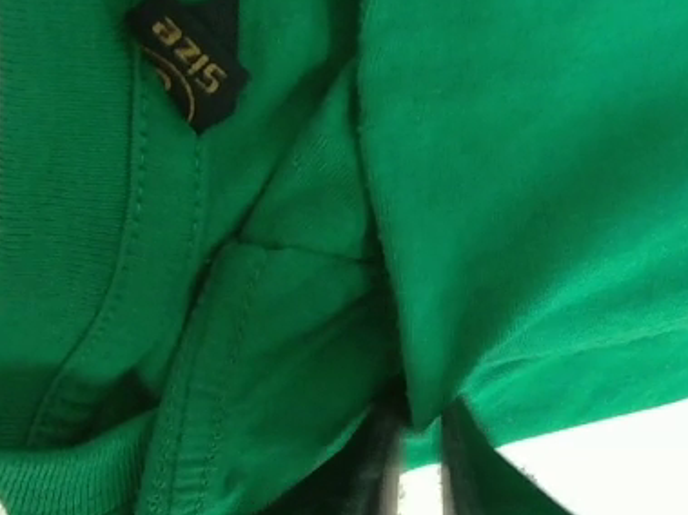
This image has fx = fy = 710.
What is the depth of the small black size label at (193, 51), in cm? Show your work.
Actual span ≈ 1.2 cm
Opposite edges: (157, 73), (237, 26)
Apparent span = √((237 - 157)² + (73 - 26)²) = 93 px
Distance from the camera = focal length · actual span / apparent span = 710 · 1.2 / 93 = 9.2 cm
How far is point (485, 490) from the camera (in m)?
0.09
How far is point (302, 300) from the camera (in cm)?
11.8
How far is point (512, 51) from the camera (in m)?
0.11
